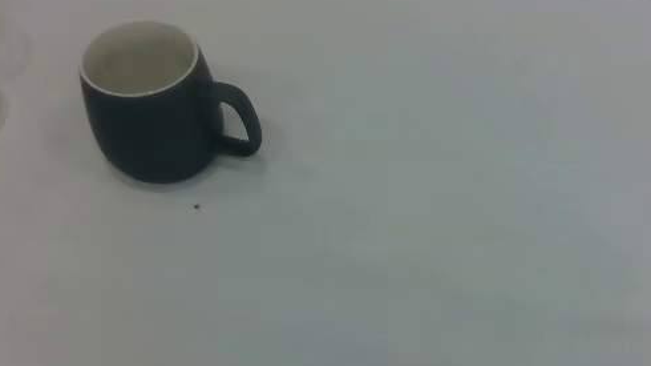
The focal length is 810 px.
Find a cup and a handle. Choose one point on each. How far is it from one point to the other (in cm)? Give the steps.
Cup: pixel (153, 96), depth ≈ 52.6 cm
Handle: pixel (223, 92), depth ≈ 56.6 cm
Difference in the image plane ≈ 4.0 cm
Depth difference = 56.6 − 52.6 = 4.0 cm
Distance = √(difference in the image plane² + depth difference²) = √(4.0² + 4.0²) = 5.7 cm
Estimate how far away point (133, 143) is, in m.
0.559
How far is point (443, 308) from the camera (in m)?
0.535
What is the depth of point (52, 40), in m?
0.675
